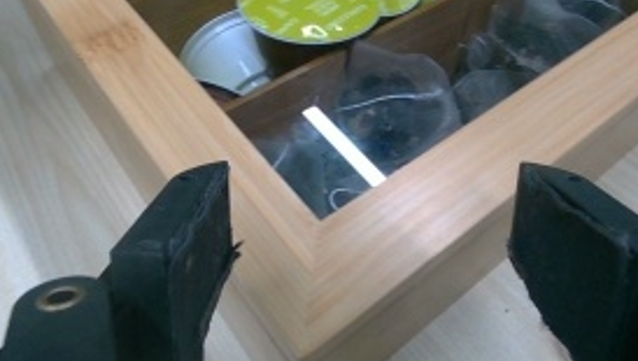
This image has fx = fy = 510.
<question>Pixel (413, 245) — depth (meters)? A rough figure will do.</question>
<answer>It's roughly 0.12 m from the lens.</answer>
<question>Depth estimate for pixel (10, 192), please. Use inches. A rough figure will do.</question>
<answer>Somewhere near 9 in.</answer>
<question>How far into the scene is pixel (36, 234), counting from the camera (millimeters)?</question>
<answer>That's 218 mm.</answer>
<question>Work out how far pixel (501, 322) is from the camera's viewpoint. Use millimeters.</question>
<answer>201 mm, roughly.</answer>
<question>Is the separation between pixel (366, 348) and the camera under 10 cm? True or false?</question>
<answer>false</answer>
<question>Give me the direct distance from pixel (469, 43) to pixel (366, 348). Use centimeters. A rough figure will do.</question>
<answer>About 14 cm apart.</answer>
